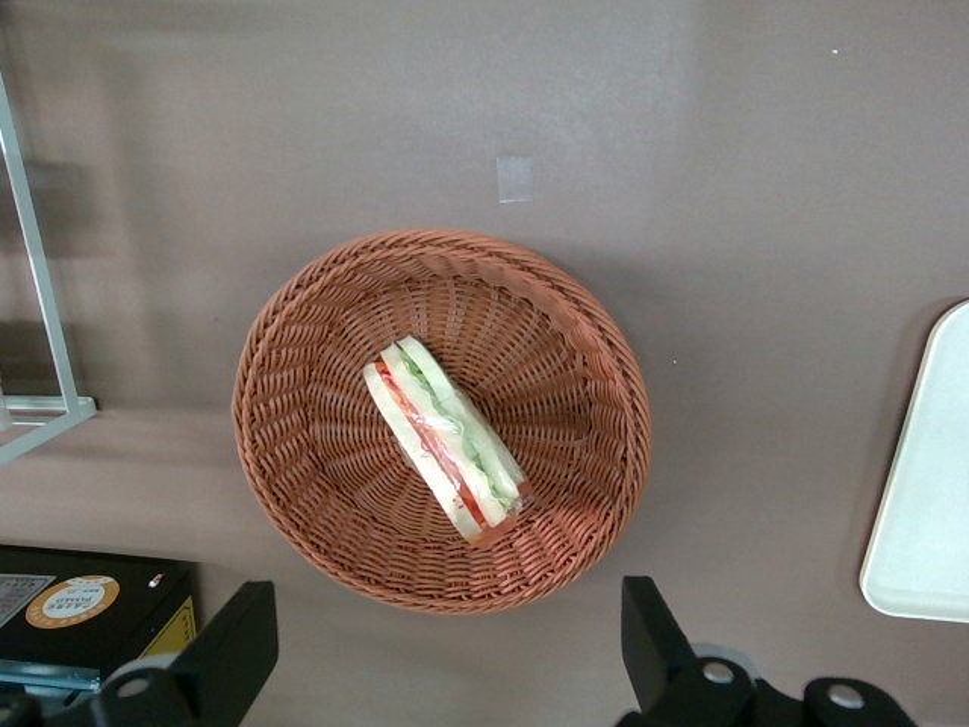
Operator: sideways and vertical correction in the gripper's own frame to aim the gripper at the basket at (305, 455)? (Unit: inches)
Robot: 5.3 in left, 2.5 in down.
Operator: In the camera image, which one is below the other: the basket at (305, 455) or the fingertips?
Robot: The fingertips.
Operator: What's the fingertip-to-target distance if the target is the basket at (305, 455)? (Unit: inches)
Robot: 13.2 in.
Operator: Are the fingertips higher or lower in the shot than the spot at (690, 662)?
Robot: Higher.
